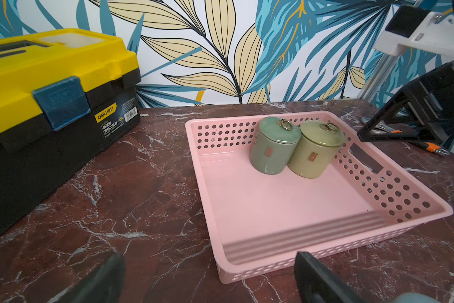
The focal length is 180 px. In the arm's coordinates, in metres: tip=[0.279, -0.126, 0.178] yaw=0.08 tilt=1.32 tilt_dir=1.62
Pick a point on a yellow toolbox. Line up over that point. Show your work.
Yellow toolbox: pixel (45, 99)
Going straight down, the gripper lands: below the picture
Offset right in the picture ≈ -0.220 m
Offset up in the picture ≈ 0.194 m
Picture right, in the arm's axes = (cos(yaw), sin(yaw)) = (cos(0.08), sin(0.08)) = (0.997, 0.080)
Picture up, in the arm's axes = (-sin(yaw), cos(yaw)) = (-0.080, 0.997)
Move = offset right * picture right + offset up * picture up = -0.220 * (0.997, 0.080) + 0.194 * (-0.080, 0.997) = (-0.235, 0.176) m
Goal = tip + move = (0.279, -0.126) + (-0.235, 0.176) = (0.044, 0.050) m
Length of the move = sqrt((-0.235)^2 + 0.176^2) = 0.294 m
Already lined up (within 0.02 m)? 0.294 >= 0.02, so no
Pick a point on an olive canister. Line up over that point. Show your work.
Olive canister: pixel (277, 137)
Going straight down, the gripper lands: below the picture
Offset right in the picture ≈ 0.134 m
Offset up in the picture ≈ 0.227 m
Picture right, in the arm's axes = (cos(yaw), sin(yaw)) = (cos(0.08), sin(0.08)) = (0.997, 0.080)
Picture up, in the arm's axes = (-sin(yaw), cos(yaw)) = (-0.080, 0.997)
Move = offset right * picture right + offset up * picture up = 0.134 * (0.997, 0.080) + 0.227 * (-0.080, 0.997) = (0.115, 0.237) m
Goal = tip + move = (0.279, -0.126) + (0.115, 0.237) = (0.394, 0.111) m
Length of the move = sqrt(0.115^2 + 0.237^2) = 0.263 m
Already lined up (within 0.02 m)? 0.263 >= 0.02, so no
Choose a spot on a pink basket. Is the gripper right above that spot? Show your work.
Pink basket: pixel (272, 215)
Going straight down, the gripper lands: below the picture
Offset right in the picture ≈ 0.129 m
Offset up in the picture ≈ 0.132 m
Picture right, in the arm's axes = (cos(yaw), sin(yaw)) = (cos(0.08), sin(0.08)) = (0.997, 0.080)
Picture up, in the arm's axes = (-sin(yaw), cos(yaw)) = (-0.080, 0.997)
Move = offset right * picture right + offset up * picture up = 0.129 * (0.997, 0.080) + 0.132 * (-0.080, 0.997) = (0.118, 0.142) m
Goal = tip + move = (0.279, -0.126) + (0.118, 0.142) = (0.397, 0.016) m
Length of the move = sqrt(0.118^2 + 0.142^2) = 0.185 m
Lined up (within 0.02 m)? 0.185 >= 0.02, so no
